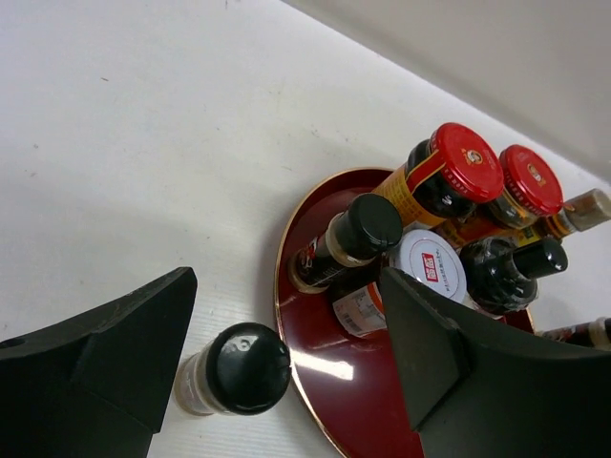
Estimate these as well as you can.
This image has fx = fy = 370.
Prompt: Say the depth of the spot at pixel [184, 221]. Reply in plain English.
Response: It's 11.7 in away.

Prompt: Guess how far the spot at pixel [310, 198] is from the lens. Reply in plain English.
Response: The spot at pixel [310, 198] sits about 13.3 in away.

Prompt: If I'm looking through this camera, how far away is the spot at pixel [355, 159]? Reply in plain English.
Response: It's about 16.6 in away.

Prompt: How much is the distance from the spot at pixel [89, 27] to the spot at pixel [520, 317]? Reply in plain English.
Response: roughly 20.5 in

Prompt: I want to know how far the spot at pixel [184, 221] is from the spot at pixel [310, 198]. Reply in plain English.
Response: Close to 4.4 in.

